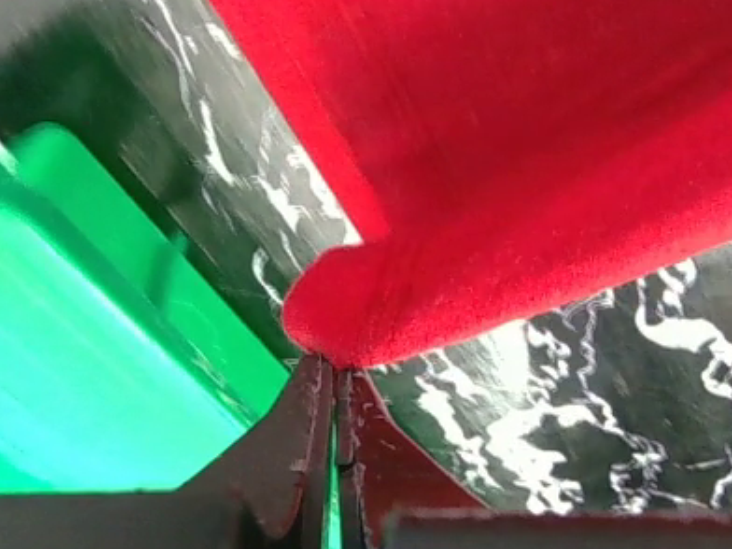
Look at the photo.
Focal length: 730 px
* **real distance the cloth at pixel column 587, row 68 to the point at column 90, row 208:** 13.7 cm
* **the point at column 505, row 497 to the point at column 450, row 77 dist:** 23.6 cm
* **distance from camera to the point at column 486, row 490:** 35.1 cm
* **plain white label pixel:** No plain white label visible
